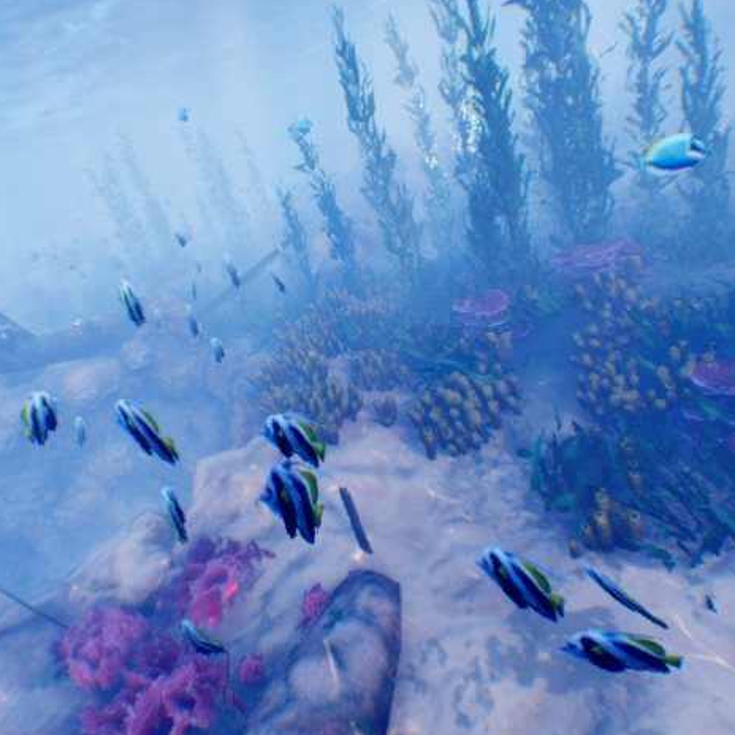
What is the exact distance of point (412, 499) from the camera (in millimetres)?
7810

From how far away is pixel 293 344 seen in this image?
11729 mm

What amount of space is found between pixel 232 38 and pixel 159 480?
28199 mm

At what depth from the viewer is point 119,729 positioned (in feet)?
16.9

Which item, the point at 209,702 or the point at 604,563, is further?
the point at 604,563

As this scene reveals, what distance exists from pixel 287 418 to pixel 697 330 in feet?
24.5

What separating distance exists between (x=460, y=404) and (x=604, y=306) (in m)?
3.04

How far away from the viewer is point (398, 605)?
623 cm

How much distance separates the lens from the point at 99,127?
45.7m

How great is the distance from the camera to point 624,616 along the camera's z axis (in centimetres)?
566

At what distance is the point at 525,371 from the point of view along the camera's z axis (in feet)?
30.1

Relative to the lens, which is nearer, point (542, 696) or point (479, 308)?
point (542, 696)

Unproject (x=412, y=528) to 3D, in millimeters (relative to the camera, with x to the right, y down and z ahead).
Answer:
(580, 2181, 7294)

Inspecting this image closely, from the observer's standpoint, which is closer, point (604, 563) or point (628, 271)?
point (604, 563)

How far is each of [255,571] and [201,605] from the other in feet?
2.75

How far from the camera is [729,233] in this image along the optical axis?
9481 millimetres

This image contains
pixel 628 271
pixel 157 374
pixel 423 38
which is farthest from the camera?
pixel 423 38

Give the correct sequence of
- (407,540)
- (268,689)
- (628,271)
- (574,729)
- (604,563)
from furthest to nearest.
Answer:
1. (628,271)
2. (407,540)
3. (604,563)
4. (268,689)
5. (574,729)

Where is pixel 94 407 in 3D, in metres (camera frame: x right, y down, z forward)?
(-8.88, 1.29, 15.84)

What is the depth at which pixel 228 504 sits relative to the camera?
8261 mm

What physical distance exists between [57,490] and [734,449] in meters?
17.4

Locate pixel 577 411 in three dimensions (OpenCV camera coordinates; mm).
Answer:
(3235, 640, 8354)

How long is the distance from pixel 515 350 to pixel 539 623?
16.0 feet
